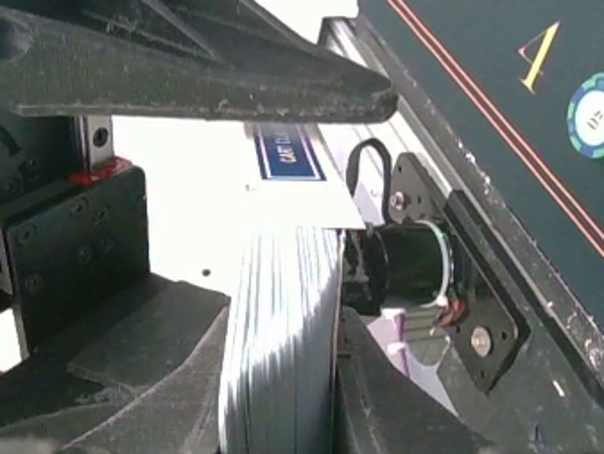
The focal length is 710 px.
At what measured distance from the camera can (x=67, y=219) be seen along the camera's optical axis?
0.190m

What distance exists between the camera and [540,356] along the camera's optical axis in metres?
0.436

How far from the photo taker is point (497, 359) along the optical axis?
1.540ft

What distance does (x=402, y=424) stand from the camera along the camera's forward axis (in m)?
0.085

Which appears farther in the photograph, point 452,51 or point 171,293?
point 452,51

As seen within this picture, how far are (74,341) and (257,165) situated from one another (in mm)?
81

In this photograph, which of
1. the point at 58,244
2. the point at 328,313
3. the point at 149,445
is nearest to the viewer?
the point at 149,445

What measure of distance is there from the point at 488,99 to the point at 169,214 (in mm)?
450

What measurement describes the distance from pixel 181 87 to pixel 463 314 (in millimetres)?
407

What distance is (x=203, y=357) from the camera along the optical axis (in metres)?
0.112

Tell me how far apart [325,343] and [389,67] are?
52.9cm

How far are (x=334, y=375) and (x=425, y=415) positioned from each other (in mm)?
19

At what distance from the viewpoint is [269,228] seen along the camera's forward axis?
0.111 m

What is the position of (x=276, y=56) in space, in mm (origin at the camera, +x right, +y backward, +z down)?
(-5, -153, -37)

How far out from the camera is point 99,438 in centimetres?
8.1

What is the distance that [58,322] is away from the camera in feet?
0.655

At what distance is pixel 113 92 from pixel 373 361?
70 millimetres

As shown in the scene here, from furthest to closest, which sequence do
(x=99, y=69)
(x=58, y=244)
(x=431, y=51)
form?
1. (x=431, y=51)
2. (x=58, y=244)
3. (x=99, y=69)

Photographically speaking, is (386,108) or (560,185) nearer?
(386,108)

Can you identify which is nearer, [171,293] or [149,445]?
[149,445]

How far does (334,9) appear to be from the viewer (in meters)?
0.705

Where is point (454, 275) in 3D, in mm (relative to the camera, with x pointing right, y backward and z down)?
(110, -508, 35)

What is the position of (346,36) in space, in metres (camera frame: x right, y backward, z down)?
(0.044, -0.689, -0.186)
